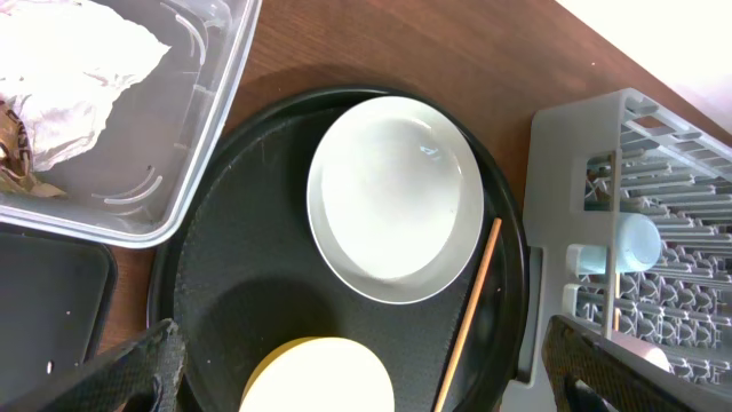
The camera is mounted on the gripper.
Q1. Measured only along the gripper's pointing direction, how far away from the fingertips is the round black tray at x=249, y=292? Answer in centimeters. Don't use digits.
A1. Sixteen centimetres

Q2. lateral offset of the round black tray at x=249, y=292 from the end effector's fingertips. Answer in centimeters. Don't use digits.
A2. Left by nine centimetres

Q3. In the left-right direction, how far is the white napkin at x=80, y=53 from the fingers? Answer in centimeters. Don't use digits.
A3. Left by seventeen centimetres

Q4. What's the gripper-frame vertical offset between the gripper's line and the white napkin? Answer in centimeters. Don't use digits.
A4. Up by six centimetres

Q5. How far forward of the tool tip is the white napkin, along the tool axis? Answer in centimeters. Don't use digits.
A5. Seventeen centimetres

